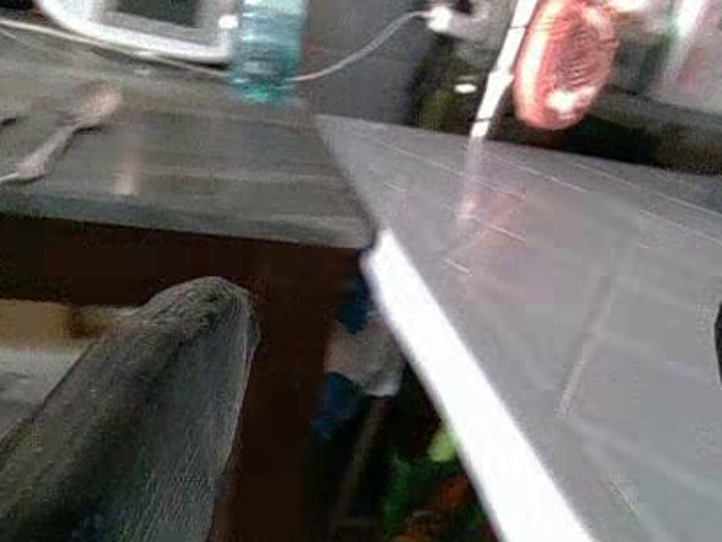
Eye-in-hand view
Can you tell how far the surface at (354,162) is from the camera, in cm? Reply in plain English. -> Somewhere near 64.6 cm.
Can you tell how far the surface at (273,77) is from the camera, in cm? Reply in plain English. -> Somewhere near 75.8 cm.
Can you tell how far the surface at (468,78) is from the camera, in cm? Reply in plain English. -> Somewhere near 85.7 cm.
